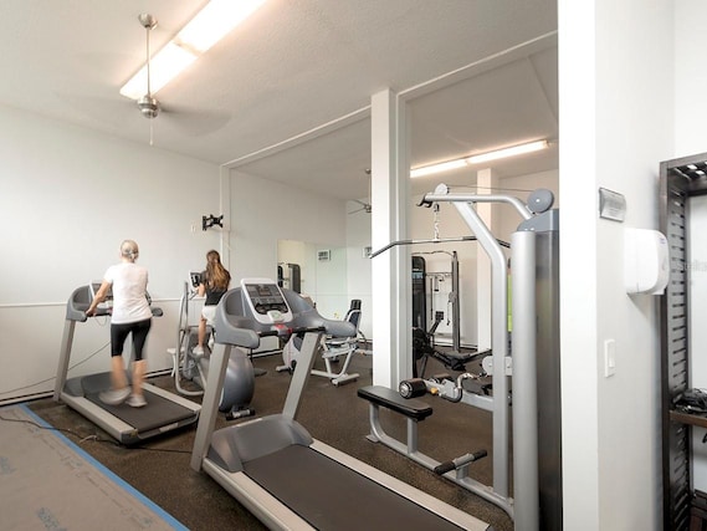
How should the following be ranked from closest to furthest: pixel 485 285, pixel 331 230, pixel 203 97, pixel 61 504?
1. pixel 61 504
2. pixel 203 97
3. pixel 485 285
4. pixel 331 230

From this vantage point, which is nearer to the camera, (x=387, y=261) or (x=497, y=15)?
(x=497, y=15)

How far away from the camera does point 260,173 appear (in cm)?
635

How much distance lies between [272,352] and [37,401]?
334cm

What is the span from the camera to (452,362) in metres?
3.56

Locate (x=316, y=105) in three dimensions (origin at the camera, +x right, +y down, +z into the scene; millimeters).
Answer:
(-411, -1726, 3908)

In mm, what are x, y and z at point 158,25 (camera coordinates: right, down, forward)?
(-1426, -1746, 2590)

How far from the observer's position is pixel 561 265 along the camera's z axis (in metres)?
1.18

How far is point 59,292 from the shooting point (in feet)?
13.4

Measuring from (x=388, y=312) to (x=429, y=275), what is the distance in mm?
4088

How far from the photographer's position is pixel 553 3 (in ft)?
8.30

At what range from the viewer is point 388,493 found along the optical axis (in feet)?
6.73

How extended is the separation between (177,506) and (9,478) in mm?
1272

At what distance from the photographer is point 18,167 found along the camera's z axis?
380 cm

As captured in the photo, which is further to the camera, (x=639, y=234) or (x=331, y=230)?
(x=331, y=230)

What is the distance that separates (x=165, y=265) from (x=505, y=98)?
477 cm

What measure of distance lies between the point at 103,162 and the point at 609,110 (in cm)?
520

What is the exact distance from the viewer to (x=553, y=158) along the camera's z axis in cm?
578

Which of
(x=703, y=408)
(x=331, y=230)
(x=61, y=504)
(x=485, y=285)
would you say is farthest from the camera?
(x=331, y=230)

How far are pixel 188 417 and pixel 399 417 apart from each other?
76.7 inches

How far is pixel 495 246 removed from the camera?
70.8 inches

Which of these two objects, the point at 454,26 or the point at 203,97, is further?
the point at 203,97

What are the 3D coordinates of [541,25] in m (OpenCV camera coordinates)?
(1.39, -1.78, 2.77)
